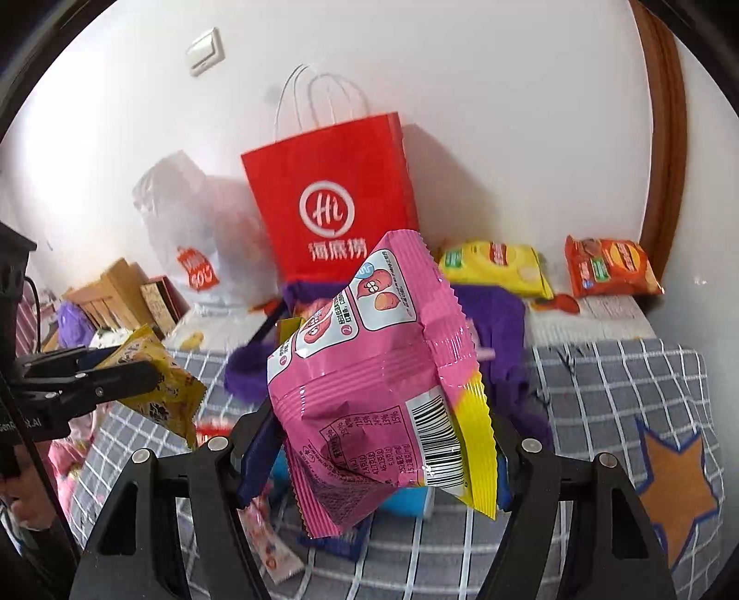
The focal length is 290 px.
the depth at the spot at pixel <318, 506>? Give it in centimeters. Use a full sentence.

The spot at pixel <318, 506> lies at roughly 9.5 cm from the camera.

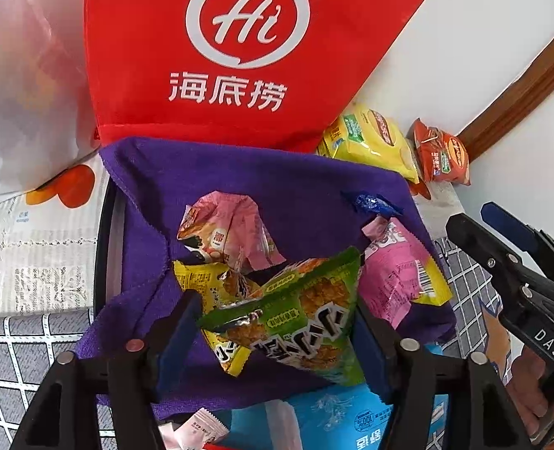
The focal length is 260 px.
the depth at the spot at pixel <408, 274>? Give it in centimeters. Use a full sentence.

The spot at pixel <408, 274> lies at roughly 19.7 cm from the camera.

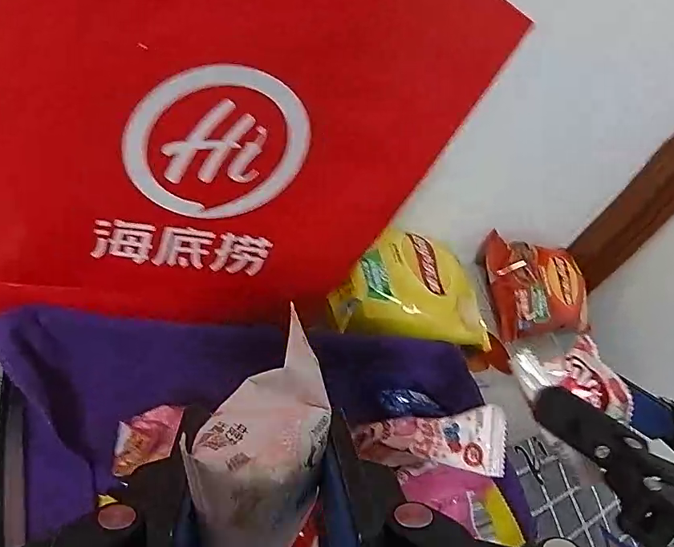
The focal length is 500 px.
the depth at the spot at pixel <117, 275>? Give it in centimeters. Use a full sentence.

The spot at pixel <117, 275> lies at roughly 25.0 cm from the camera.

